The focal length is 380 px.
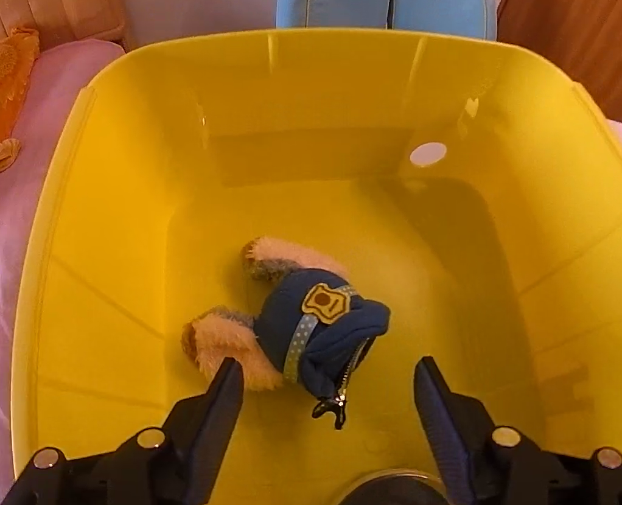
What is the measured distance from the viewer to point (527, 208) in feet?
0.647

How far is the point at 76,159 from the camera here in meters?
0.114

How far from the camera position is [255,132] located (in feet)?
0.644

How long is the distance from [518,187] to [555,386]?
0.405 ft

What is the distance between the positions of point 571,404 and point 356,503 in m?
0.129

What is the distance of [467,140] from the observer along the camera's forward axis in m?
0.212

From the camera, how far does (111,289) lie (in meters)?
0.140

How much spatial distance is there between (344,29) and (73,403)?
0.179m

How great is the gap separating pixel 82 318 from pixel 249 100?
126 mm

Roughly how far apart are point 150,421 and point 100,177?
0.114 m

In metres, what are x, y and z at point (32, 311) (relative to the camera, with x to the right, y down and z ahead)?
(-0.080, 0.015, 0.083)

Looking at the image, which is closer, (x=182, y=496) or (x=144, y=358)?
(x=182, y=496)

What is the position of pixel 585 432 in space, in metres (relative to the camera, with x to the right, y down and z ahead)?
(0.148, 0.095, 0.143)

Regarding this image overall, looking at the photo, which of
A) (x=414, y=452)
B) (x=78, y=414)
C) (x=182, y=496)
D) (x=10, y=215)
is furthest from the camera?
(x=10, y=215)

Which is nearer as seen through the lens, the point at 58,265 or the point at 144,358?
the point at 58,265

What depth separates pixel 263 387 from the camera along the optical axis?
0.528 feet

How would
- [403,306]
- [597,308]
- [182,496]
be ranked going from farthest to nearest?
[403,306]
[597,308]
[182,496]

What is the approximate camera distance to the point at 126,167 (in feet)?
0.527

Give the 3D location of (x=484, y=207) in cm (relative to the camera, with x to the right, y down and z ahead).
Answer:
(12.1, -3.3, 24.1)

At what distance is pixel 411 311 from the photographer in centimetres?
20.7

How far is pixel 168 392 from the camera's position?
180 mm

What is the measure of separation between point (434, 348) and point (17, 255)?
0.598m

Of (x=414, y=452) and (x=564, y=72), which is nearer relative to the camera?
(x=414, y=452)
